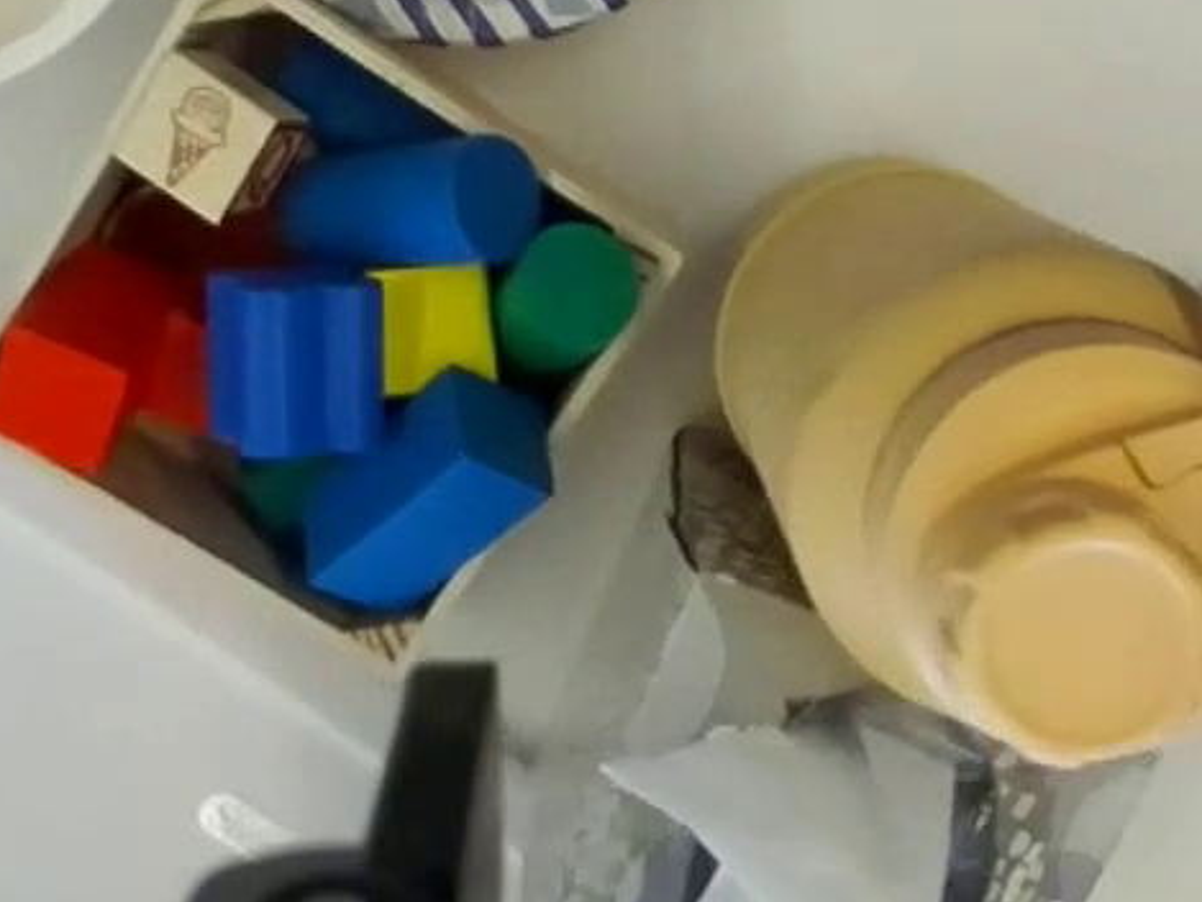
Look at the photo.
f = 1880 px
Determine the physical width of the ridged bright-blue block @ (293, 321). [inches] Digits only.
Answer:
1.7
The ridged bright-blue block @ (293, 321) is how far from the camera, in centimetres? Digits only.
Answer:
44.5
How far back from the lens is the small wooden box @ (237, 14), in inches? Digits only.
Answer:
17.9
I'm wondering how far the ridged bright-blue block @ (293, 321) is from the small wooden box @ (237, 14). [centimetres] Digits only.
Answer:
7.8
